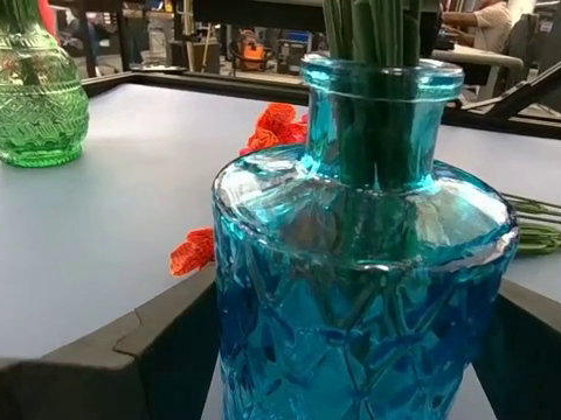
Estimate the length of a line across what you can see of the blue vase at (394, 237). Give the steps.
Physical span: about 5.9 cm
Edges: (215, 237), (517, 237)
Apparent span = 517 - 215 = 302 px
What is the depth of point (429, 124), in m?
0.072
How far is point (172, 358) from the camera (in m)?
0.071
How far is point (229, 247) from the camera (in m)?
0.072
